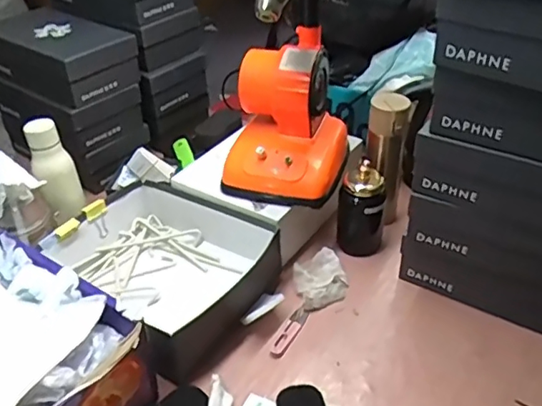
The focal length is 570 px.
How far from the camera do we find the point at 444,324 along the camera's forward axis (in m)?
0.847

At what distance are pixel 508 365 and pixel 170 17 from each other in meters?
0.860

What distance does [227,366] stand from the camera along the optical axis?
0.786 m

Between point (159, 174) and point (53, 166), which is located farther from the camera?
point (159, 174)

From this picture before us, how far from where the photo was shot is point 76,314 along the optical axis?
677 millimetres

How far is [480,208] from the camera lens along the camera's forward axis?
73.5cm

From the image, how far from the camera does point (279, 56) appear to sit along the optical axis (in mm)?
877

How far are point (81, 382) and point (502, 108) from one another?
1.832 feet

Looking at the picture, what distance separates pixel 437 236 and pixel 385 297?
0.495 feet

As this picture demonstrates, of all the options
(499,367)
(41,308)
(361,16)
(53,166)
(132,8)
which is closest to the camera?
(41,308)

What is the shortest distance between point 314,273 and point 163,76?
0.524m

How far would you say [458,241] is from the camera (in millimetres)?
785

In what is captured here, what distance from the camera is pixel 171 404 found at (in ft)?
2.344

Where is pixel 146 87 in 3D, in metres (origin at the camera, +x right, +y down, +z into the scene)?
(-0.248, -0.229, 1.125)

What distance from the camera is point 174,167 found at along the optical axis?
1.109 meters

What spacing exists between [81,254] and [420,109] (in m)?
0.639

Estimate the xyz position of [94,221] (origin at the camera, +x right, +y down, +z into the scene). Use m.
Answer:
(-0.296, 0.032, 0.952)

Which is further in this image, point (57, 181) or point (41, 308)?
point (57, 181)

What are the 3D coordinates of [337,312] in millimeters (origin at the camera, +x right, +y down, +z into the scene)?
(103, 169, 872)

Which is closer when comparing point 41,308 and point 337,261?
point 41,308

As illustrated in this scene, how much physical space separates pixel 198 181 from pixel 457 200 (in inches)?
16.87

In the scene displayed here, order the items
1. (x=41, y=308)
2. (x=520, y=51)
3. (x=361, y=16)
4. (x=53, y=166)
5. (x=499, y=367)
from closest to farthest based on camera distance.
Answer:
(x=520, y=51) < (x=41, y=308) < (x=499, y=367) < (x=53, y=166) < (x=361, y=16)

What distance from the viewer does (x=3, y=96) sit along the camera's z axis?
1157 mm
